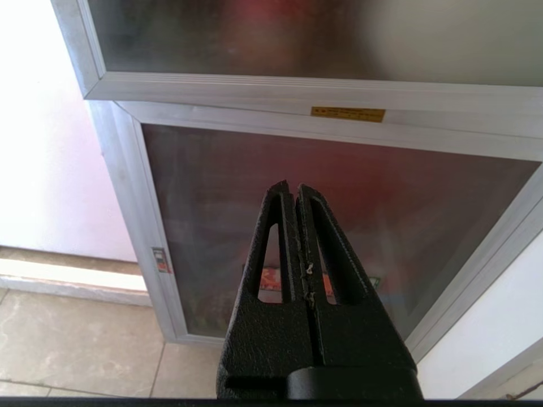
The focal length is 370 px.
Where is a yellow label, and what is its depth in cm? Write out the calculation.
Location: (367, 115)
Endpoints: (311, 112), (383, 116)
Size in pixels = sqrt((383 - 311)**2 + (116 - 112)**2) = 72 px
Actual size ~ 8.8 cm
Distance from the camera = focal length * actual size / size in pixels = 370 * 8.8 / 72 = 45.2 cm
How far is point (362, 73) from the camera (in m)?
0.414
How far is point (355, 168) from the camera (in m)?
0.516
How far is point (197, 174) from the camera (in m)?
0.557
